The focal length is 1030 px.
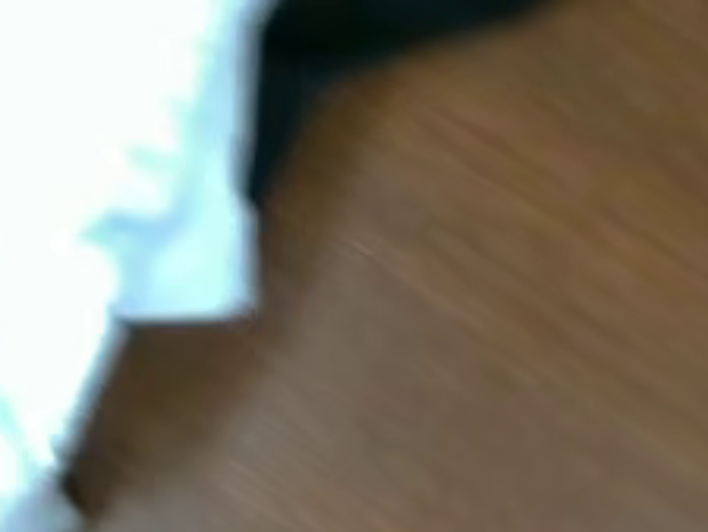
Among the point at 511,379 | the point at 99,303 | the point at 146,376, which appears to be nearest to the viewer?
the point at 99,303

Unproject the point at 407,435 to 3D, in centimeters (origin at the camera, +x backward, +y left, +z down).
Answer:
(-25.8, -1.4, 4.3)

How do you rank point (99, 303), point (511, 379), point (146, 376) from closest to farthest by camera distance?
1. point (99, 303)
2. point (511, 379)
3. point (146, 376)

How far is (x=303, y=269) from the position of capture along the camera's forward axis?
263 mm

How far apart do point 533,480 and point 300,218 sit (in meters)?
0.088

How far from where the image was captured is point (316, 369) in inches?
10.39

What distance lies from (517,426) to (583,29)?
0.095m

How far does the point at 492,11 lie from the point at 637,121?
0.042 metres

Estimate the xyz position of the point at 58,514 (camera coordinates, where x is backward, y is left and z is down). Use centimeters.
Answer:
(-28.1, 8.1, 6.9)

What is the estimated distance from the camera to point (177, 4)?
0.214 meters

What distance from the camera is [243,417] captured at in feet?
0.890

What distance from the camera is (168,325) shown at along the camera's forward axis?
0.275 metres

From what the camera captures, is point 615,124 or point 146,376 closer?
point 615,124

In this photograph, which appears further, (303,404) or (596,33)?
(303,404)

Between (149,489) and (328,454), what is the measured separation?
54mm

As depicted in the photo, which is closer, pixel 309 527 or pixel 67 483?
pixel 309 527

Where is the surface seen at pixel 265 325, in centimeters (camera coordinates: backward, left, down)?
(-26.7, 2.3, 1.6)

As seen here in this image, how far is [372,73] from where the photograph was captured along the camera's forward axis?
25.3 cm

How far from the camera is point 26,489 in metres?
0.246

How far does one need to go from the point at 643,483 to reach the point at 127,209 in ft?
0.446

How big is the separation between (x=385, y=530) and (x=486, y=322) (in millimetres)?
61

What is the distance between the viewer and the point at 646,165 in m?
0.235

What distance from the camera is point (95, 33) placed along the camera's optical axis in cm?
21.5
